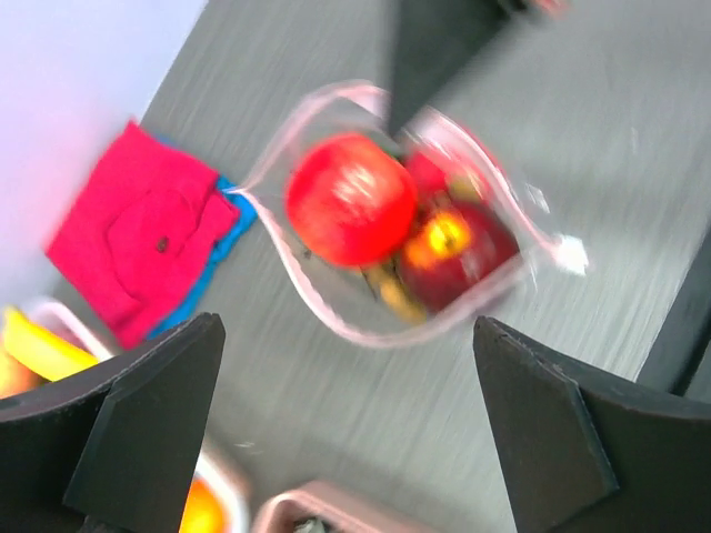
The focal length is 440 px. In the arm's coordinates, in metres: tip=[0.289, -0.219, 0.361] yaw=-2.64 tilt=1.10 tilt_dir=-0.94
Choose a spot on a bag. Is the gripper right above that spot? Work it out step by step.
Bag: pixel (489, 178)
Going straight down, the gripper lands at: (426, 349)
Error right in the image: about 0.057 m
Error up in the image: about 0.083 m
Image right, in the arm's axes = (cos(yaw), sin(yaw)) = (cos(-2.64), sin(-2.64)) = (-0.877, -0.481)
Image up, in the arm's axes = (-sin(yaw), cos(yaw)) = (0.481, -0.877)
Move = error right * image right + error up * image up = 0.057 * (-0.877, -0.481) + 0.083 * (0.481, -0.877) = (-0.010, -0.100) m
New position = tip + move = (0.289, -0.219) + (-0.010, -0.100) = (0.279, -0.319) m
Length of the move = sqrt((-0.010)^2 + (-0.100)^2) = 0.100 m
Lined up (within 0.02 m)? 0.100 >= 0.02, so no
